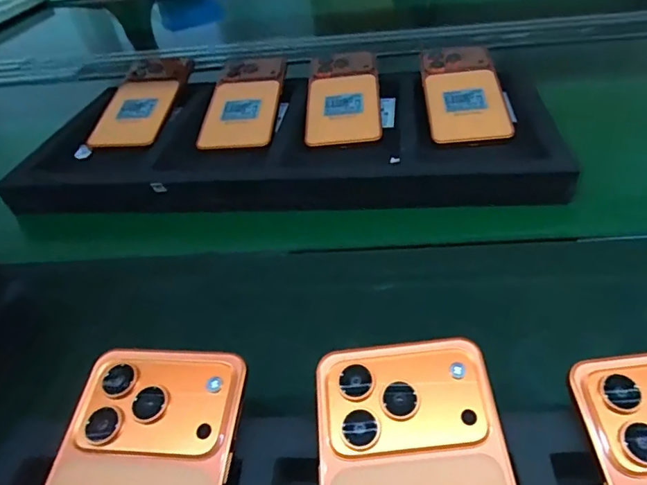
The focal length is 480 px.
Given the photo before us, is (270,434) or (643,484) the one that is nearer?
(643,484)

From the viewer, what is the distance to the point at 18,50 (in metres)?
1.01

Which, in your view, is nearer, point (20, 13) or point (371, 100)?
point (371, 100)

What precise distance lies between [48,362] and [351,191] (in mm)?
227

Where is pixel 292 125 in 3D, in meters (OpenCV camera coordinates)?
(-0.030, -0.116, 0.483)

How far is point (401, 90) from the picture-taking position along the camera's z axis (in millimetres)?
507

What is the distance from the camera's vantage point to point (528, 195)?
0.37 m

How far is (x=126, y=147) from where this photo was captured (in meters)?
0.50

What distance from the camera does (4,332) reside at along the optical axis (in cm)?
29.1

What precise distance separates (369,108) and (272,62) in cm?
15.1

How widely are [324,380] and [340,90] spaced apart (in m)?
0.37

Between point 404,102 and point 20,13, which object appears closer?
point 404,102

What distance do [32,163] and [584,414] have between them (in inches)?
19.30

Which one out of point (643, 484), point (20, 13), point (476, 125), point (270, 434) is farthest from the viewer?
point (20, 13)

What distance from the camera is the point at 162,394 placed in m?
0.22

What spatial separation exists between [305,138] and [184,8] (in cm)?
91.2

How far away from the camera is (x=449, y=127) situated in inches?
17.42

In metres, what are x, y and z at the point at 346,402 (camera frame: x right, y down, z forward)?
(0.010, 0.069, 0.207)

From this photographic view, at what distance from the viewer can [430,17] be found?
2.33 meters

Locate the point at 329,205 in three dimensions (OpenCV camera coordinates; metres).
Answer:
(0.006, -0.030, 0.389)

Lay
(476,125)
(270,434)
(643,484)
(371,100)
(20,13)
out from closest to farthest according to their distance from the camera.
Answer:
1. (643,484)
2. (270,434)
3. (476,125)
4. (371,100)
5. (20,13)

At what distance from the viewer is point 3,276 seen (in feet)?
0.97

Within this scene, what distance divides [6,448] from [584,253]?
1.104 feet
